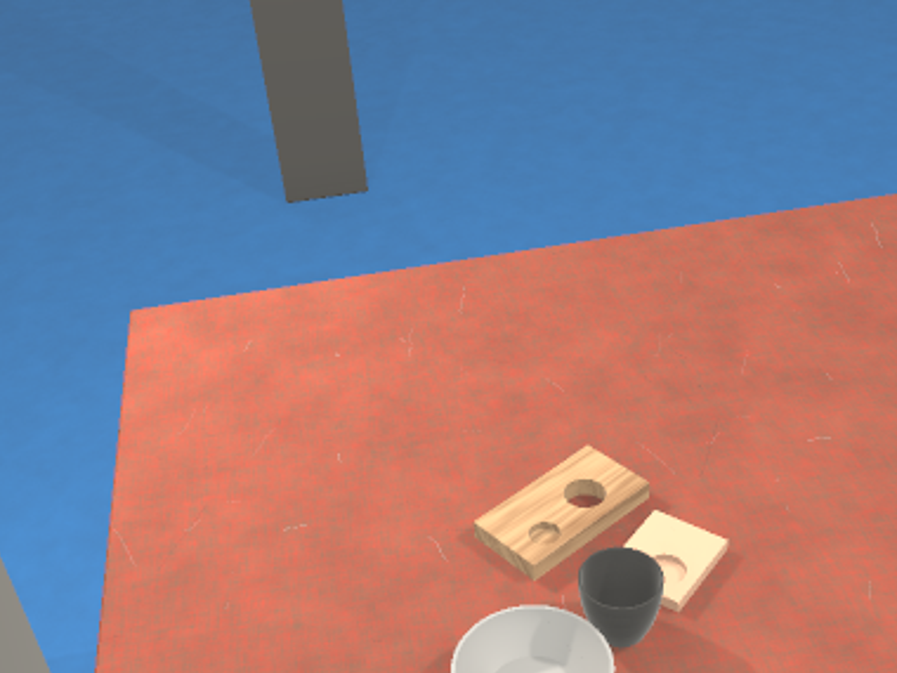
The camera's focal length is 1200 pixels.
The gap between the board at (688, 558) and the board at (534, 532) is 0.017 meters.
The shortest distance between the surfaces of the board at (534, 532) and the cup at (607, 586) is 0.044 meters.
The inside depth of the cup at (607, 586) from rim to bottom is 0.042 meters.
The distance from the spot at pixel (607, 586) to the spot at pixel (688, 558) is 0.061 meters.
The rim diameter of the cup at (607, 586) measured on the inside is 0.048 meters.
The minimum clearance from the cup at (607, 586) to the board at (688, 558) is 0.011 meters.
